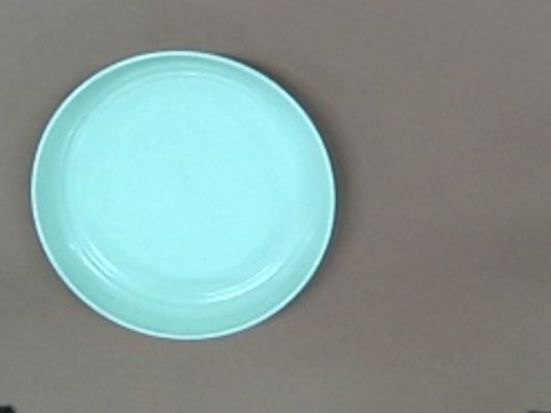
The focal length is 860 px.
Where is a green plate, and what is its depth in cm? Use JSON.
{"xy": [183, 194], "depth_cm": 58.4}
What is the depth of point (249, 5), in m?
0.562
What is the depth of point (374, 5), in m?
0.562
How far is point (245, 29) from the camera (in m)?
0.565
